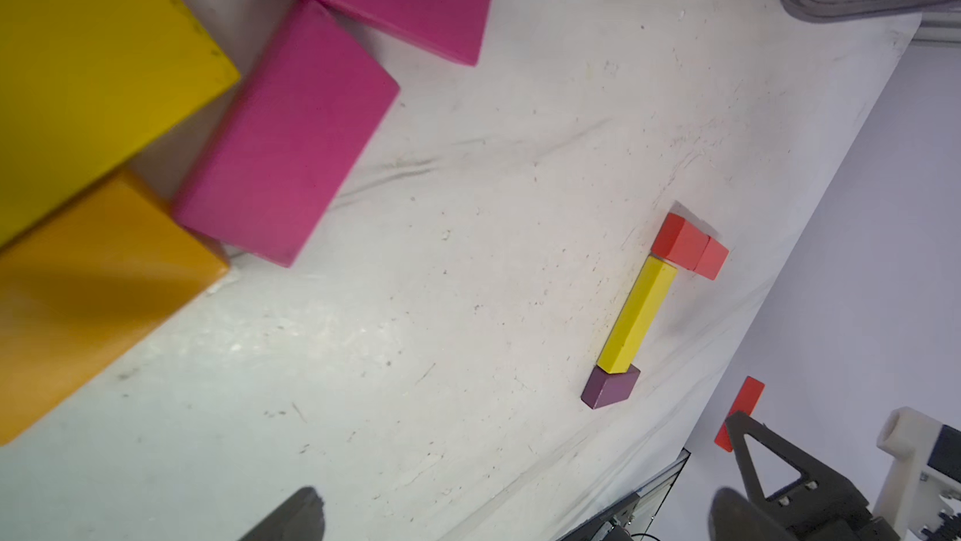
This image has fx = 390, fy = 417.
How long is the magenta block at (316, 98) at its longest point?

0.059 m

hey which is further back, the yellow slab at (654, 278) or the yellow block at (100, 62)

the yellow slab

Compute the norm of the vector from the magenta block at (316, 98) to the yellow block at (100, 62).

0.038 m

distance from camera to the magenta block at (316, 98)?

0.100 m

